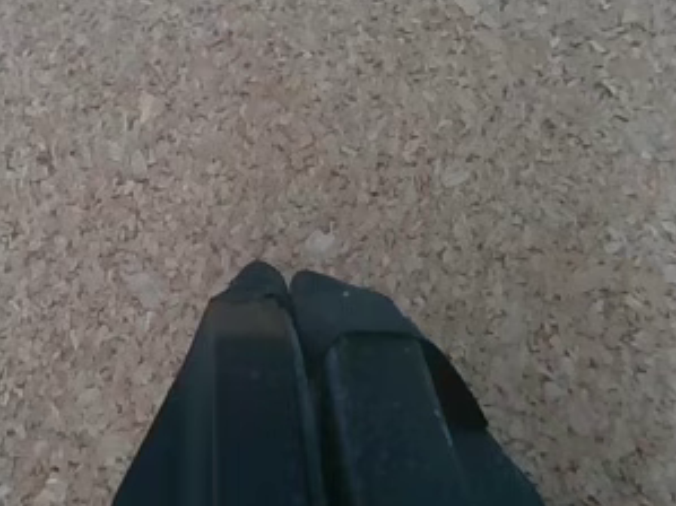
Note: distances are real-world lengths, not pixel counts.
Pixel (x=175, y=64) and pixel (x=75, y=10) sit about 0.9 inches from each other.
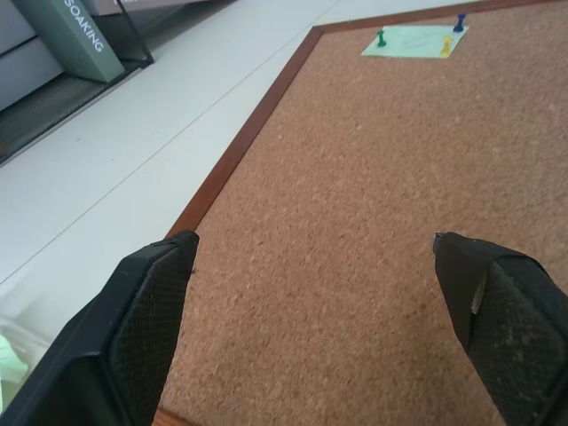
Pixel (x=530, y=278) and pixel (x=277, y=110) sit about 9.5 inches from each other.
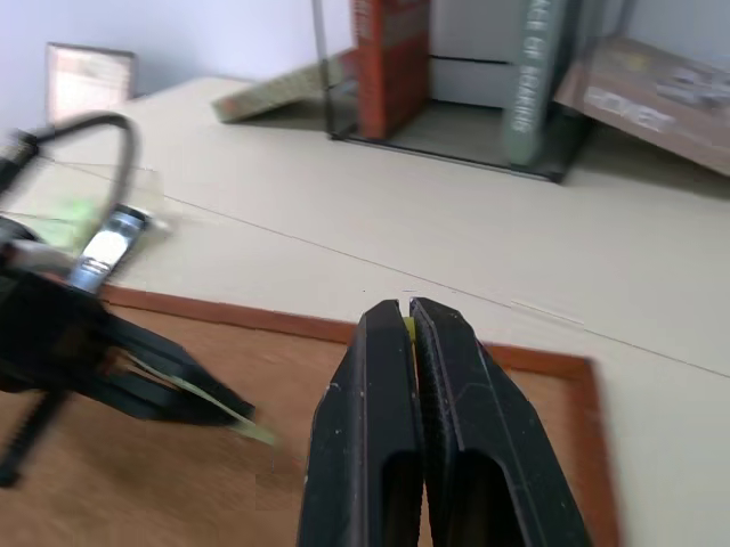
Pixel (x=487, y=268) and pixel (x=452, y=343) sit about 11.1 inches from each other.
